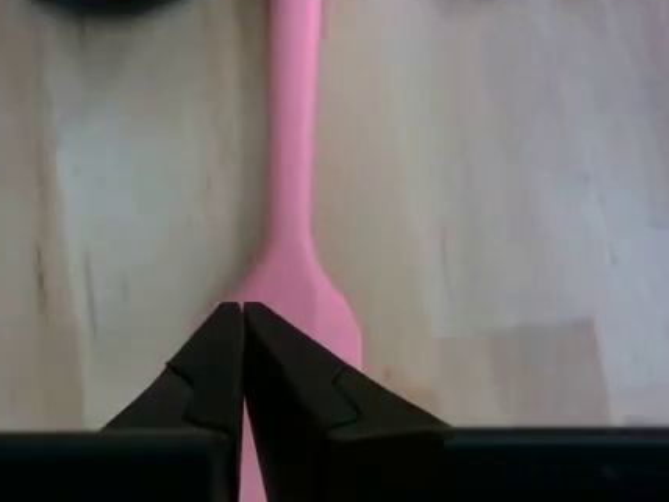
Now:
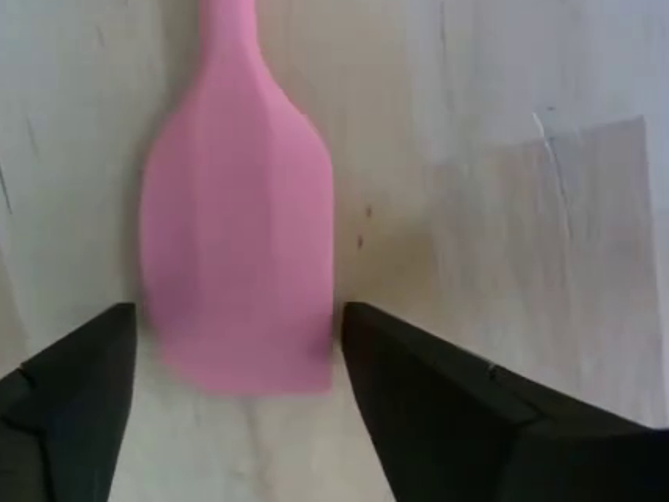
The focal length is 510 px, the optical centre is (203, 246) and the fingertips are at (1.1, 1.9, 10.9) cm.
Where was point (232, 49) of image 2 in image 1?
[287, 245]
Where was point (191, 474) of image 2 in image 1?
out of view
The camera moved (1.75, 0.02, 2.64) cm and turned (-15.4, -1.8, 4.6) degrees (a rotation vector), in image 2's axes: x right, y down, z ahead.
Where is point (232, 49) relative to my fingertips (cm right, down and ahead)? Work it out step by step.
Same point in image 1: (287, 245)
Lens distortion: small
With the camera's turn undone = (287, 245) rotated by (15.4, 1.8, -4.6) degrees = (301, 96)
Parallax in x = 301 - 232 = 69 px
Pixels from centre = 301 - 203 = 98 px
Depth = (focal length * move right - pixels from centre * move ahead) / parallax = (510 * 1.75 - 98 * 2.64) / 69 = (892.5 - 258.72) / 69 = 633.78 / 69 = 9.2 cm
Right of the camera = (x - centre x) * depth / focal length = (232 - 203) * 9.2 / 510 = 0.5 cm
Down from the camera = (y - centre y) * depth / focal length = (49 - 246) * 9.2 / 510 = -3.6 cm
Offset = (right, down, depth) - fingertips = (0.5, -3.6, 9.2) - (1.1, 1.9, 10.9) = (-0.6, -5.5, -1.7) cm
Between the fingers? no
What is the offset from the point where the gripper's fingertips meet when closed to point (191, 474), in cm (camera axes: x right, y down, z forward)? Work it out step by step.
Same point in image 1: out of view, so can't triangulate
Depth by eye ≈ 11.3 cm
Right of the camera = (x - centre x) * depth / focal length = (191 - 203) * 11.3 / 510 = -0.3 cm
Down from the camera = (y - centre y) * depth / focal length = (474 - 246) * 11.3 / 510 = 5.1 cm
Offset = (right, down, depth) - fingertips = (-0.3, 5.1, 11.3) - (1.1, 1.9, 10.9) = (-1.4, 3.2, 0.4) cm
Between the fingers? no
